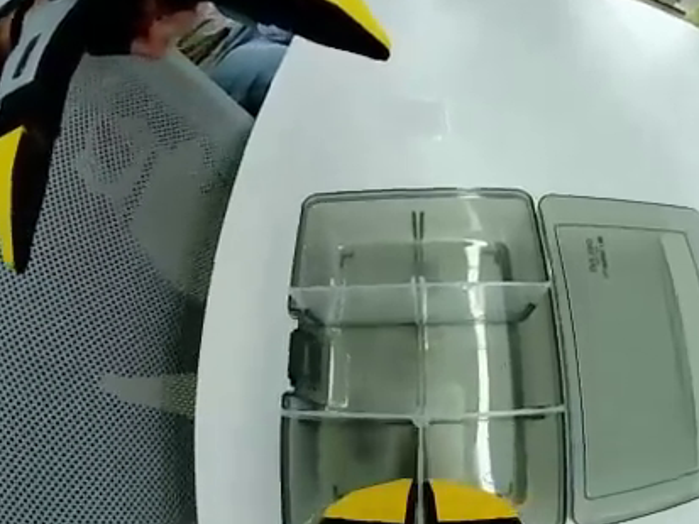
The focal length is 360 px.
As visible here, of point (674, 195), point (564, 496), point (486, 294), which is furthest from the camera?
point (674, 195)

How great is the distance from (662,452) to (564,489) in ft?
0.20

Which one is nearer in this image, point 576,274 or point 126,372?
point 576,274

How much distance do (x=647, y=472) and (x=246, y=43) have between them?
1127mm

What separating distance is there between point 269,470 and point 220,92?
29.5cm

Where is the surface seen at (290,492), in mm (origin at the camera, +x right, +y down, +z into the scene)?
(-27, 90, 119)

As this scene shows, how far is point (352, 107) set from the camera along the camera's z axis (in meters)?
0.29

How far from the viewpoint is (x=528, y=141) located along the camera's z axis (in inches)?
9.44

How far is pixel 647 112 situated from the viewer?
0.24 m

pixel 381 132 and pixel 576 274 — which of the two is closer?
pixel 576 274

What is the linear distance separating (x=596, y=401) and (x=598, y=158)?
200 mm

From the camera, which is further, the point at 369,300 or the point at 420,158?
the point at 420,158

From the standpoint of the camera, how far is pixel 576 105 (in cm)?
25.5

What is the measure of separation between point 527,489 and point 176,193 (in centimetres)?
29.0

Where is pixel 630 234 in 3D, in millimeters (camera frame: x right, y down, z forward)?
(153, -23, 154)

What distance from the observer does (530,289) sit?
5.41 inches

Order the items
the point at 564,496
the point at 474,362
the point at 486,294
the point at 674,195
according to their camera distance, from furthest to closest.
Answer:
the point at 674,195 > the point at 474,362 > the point at 486,294 > the point at 564,496

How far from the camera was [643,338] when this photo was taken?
0.423ft

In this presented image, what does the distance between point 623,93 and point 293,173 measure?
33.5cm

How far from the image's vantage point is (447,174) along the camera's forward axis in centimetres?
23.4

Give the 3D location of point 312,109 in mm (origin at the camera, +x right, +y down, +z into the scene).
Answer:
(-36, -136, 295)

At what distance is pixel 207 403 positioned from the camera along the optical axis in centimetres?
19.3

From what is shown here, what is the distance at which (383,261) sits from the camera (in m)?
0.21
